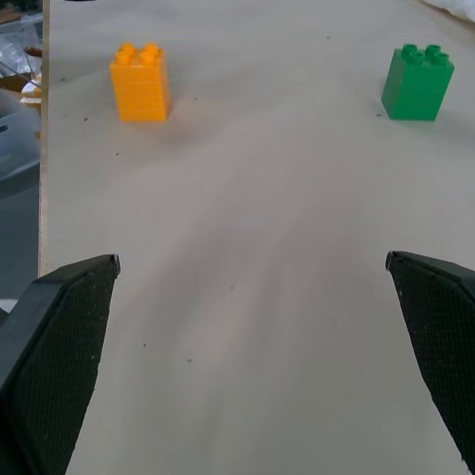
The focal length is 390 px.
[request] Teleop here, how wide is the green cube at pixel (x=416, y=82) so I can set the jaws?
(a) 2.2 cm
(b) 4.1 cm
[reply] b
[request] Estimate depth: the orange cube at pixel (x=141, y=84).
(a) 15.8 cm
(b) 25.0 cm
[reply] b
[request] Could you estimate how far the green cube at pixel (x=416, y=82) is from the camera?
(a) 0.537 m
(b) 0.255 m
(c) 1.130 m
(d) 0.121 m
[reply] b
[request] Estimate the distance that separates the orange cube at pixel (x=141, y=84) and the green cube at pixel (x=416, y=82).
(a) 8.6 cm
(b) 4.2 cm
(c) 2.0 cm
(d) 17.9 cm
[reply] d
